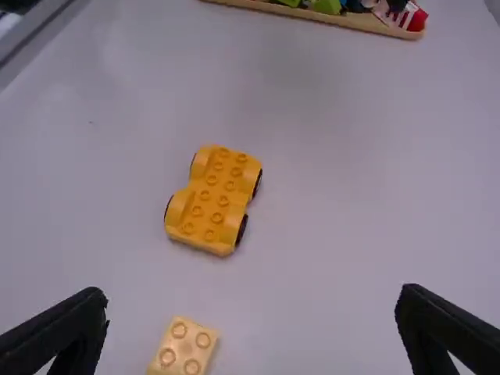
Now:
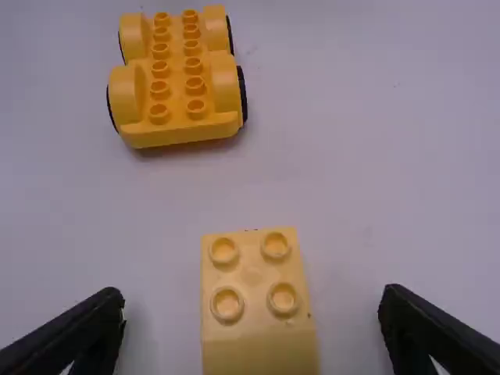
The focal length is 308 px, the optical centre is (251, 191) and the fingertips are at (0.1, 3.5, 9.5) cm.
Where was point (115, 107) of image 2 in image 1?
[168, 214]
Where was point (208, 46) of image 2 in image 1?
[238, 189]
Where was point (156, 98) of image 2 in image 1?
[192, 216]
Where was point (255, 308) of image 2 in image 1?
[178, 366]
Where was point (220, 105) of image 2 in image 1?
[222, 239]
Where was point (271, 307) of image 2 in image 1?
[185, 368]
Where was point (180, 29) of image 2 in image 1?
[230, 168]
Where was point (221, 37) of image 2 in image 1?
[249, 186]
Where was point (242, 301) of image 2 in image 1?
[174, 358]
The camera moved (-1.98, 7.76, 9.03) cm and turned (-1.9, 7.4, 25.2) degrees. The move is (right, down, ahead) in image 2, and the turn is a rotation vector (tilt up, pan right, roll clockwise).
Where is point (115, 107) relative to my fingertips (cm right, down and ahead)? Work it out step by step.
Match in image 1: (168, 214)
Lens distortion: small
With the camera's turn undone = (168, 214) rotated by (1.9, -7.4, -25.2) degrees = (142, 248)
Disparity in y = 248 − 107 = 141 px
Pixels from centre = 248 − 191 = 57 px
Depth = (focal length × move down − pixels from centre × move ahead) ÷ disparity = (308 × 7.76 − 57 × 9.03) ÷ 141 = (2390.08 − 514.71) ÷ 141 = 1875.37 ÷ 141 = 13.3 cm
Right of the camera = (x − centre x) × depth ÷ focal length = (115 − 251) × 13.3 ÷ 308 = -5.9 cm
Down from the camera = (y − centre y) × depth ÷ focal length = (107 − 191) × 13.3 ÷ 308 = -3.6 cm
Offset = (right, down, depth) − fingertips = (-5.9, -3.6, 13.3) − (0.1, 3.5, 9.5) = (-6.0, -7.1, 3.8) cm
Is that point where the fingertips would close? no
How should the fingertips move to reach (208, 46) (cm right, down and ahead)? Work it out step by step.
Match in image 1: (238, 189)
Lens distortion: small
With the camera's turn undone = (238, 189) rotated by (1.9, -7.4, -25.2) degrees = (197, 194)
Disparity in y = 194 − 46 = 148 px
Pixels from centre = 194 − 191 = 3 px
Depth = (focal length × move down − pixels from centre × move ahead) ÷ disparity = (308 × 7.76 − 3 × 9.03) ÷ 148 = (2390.08 − 27.09) ÷ 148 = 2362.99 ÷ 148 = 16.0 cm
Right of the camera = (x − centre x) × depth ÷ focal length = (208 − 251) × 16.0 ÷ 308 = -2.2 cm
Down from the camera = (y − centre y) × depth ÷ focal length = (46 − 191) × 16.0 ÷ 308 = -7.5 cm
Offset = (right, down, depth) − fingertips = (-2.2, -7.5, 16.0) − (0.1, 3.5, 9.5) = (-2.3, -11.0, 6.5) cm
Is that point where the fingertips would close? no
